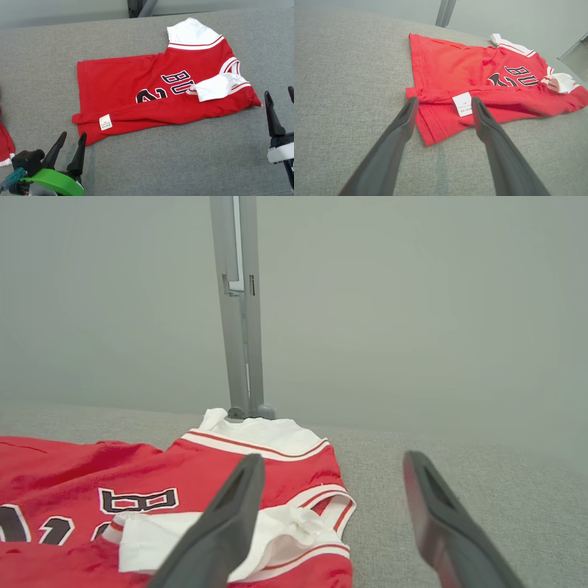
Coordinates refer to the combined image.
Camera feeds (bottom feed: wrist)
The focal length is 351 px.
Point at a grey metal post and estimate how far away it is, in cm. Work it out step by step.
Pixel: (237, 293)
Opposite edges: (220, 301), (260, 298)
Span in the image = √((260 - 220)² + (301 - 298)²) = 40 px
Physical span ≈ 7.6 cm
Depth = focal length · physical span / span in the image = 351 · 7.6 / 40 = 66.7 cm
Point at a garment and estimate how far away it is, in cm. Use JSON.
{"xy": [44, 521], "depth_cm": 26.0}
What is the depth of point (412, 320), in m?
0.654
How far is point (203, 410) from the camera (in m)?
0.786
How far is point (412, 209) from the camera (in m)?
0.570
